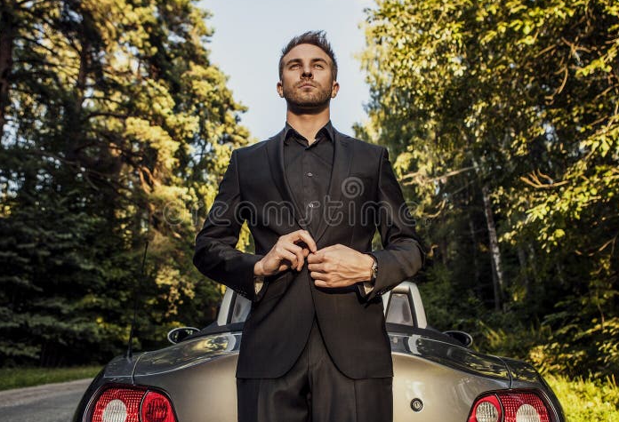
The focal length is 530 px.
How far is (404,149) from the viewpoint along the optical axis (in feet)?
74.6

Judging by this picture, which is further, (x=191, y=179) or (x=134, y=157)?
(x=191, y=179)

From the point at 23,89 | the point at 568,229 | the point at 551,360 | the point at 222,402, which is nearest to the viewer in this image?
the point at 222,402

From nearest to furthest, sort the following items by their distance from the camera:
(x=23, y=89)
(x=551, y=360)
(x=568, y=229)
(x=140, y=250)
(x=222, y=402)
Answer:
(x=222, y=402), (x=568, y=229), (x=551, y=360), (x=23, y=89), (x=140, y=250)

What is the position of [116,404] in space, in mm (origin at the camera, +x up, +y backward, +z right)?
(-684, -1854, -683)

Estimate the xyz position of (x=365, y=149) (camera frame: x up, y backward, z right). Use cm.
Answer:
(20, -174, 19)

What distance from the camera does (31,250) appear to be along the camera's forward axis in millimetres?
14692

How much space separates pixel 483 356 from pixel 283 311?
1136mm

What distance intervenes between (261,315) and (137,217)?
17.1m

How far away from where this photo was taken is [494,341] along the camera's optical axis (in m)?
12.7

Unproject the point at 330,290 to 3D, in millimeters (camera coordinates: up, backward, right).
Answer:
(-228, -1504, 59)

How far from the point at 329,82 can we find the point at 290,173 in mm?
352

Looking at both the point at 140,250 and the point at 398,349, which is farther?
the point at 140,250

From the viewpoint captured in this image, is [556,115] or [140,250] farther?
[140,250]

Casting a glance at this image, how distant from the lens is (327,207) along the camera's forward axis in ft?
5.30

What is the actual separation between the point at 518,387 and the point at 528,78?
7.81m

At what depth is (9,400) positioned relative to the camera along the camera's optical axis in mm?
7333

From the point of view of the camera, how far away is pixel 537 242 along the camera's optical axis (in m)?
7.74

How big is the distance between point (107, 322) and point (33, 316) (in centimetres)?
443

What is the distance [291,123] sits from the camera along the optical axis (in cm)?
180

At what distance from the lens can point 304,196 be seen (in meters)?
1.64

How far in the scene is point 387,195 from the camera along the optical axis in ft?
5.57

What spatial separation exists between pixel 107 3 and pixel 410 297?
15099 millimetres
